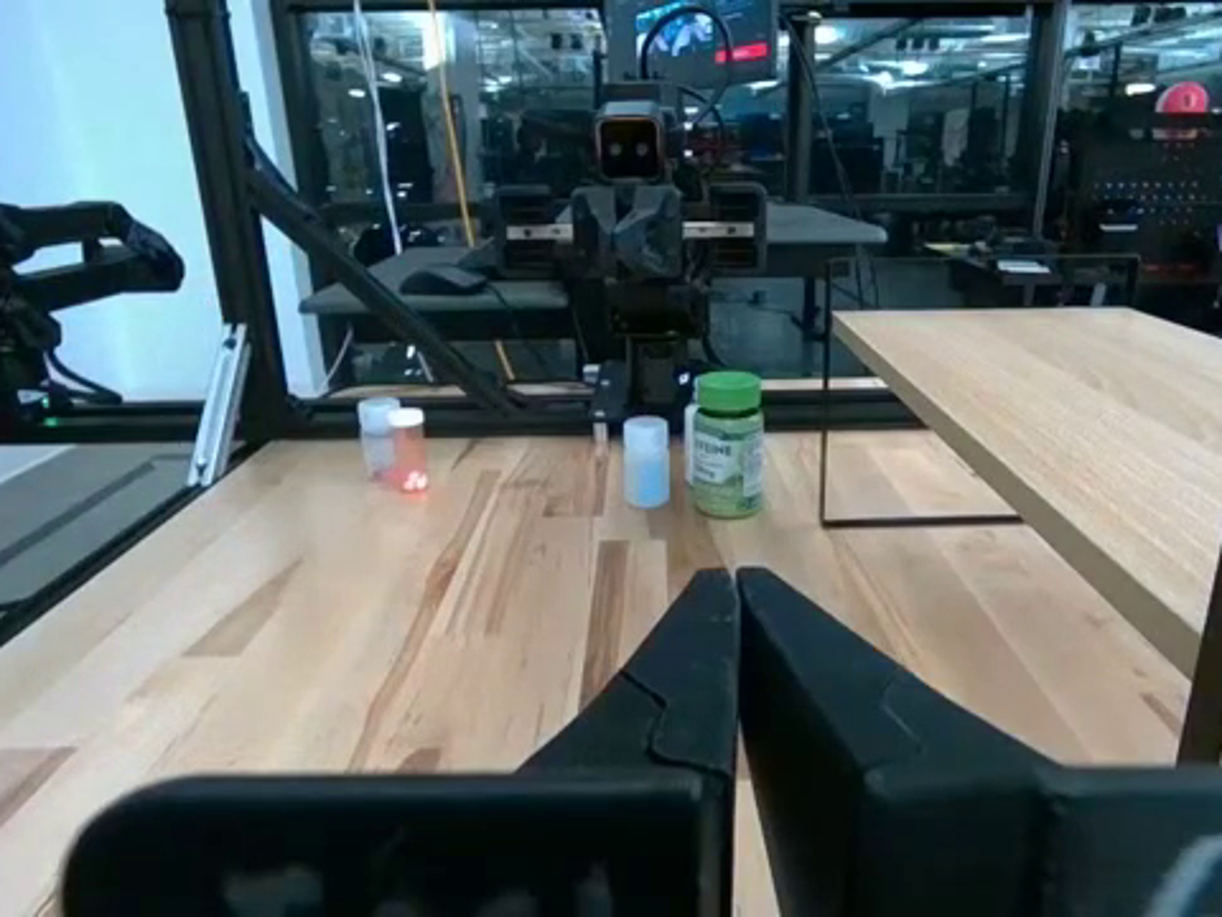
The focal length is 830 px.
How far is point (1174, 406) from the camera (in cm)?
32.6
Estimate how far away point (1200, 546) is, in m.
0.210
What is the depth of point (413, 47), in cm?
349.7
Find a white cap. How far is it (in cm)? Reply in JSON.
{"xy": [645, 429], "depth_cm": 58.7}
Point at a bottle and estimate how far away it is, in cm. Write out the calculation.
Position in the image: (731, 390)
Edge pixels: (728, 373), (728, 515)
Span in the image = 515 − 373 = 142 px
Actual span ≈ 9.9 cm
Depth = focal length × actual span / span in the image = 830 × 9.9 / 142 = 57.9 cm
